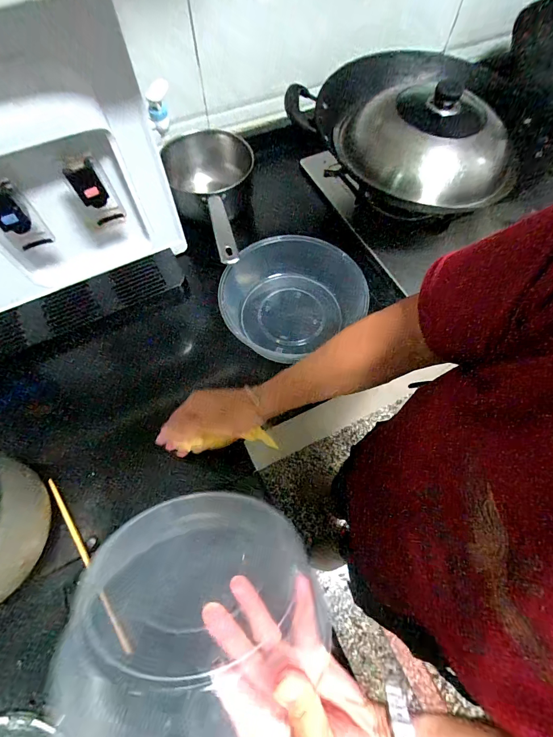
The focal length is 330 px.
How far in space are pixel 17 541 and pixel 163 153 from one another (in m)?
0.685

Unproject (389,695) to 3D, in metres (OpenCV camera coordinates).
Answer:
(0.097, 0.280, 0.285)

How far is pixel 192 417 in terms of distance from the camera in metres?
0.394

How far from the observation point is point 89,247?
21.51 inches

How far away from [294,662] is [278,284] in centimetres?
51.9

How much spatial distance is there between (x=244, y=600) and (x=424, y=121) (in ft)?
2.409

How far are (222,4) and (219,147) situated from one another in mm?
211

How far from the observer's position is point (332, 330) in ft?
1.890

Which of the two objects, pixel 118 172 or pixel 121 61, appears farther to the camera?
pixel 118 172

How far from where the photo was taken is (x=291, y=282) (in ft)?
2.010

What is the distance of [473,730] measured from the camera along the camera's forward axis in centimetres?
26.9

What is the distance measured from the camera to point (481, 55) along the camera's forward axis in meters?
0.782

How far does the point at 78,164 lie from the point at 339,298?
1.369ft

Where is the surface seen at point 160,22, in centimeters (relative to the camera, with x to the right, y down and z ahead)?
(-19.9, -59.2, 57.0)

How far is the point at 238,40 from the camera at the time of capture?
2.243ft

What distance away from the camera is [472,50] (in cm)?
75.8

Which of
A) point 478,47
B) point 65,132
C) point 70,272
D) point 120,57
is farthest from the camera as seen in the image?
point 478,47

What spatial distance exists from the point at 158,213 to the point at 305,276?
0.269 meters

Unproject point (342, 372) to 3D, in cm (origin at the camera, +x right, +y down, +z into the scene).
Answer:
(7.5, 0.5, 38.3)

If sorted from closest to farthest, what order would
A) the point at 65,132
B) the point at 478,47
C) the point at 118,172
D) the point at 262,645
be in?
the point at 262,645
the point at 65,132
the point at 118,172
the point at 478,47

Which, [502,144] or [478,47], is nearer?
[502,144]

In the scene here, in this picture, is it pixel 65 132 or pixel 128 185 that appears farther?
pixel 128 185

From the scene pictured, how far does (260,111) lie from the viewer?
703 millimetres
